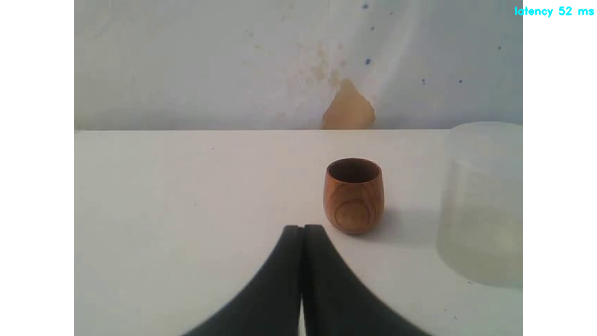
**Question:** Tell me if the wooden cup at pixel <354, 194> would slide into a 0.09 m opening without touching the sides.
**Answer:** Yep.

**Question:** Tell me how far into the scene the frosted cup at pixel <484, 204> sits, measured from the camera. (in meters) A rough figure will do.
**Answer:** 0.32

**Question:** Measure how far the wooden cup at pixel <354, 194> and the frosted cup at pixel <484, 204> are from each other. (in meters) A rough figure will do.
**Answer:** 0.13

